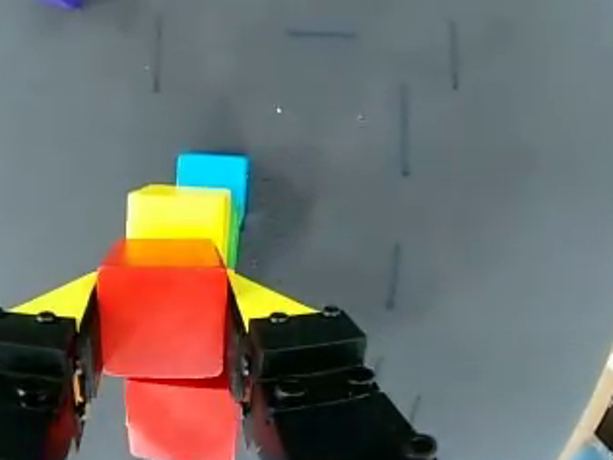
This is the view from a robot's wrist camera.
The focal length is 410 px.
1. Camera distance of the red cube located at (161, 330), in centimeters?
9.1 centimetres.
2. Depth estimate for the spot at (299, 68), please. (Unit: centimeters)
19.8 centimetres.
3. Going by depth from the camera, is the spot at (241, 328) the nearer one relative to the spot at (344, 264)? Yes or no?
Yes.
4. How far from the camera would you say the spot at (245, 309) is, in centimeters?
9.0 centimetres.
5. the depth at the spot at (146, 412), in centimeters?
9.9 centimetres.
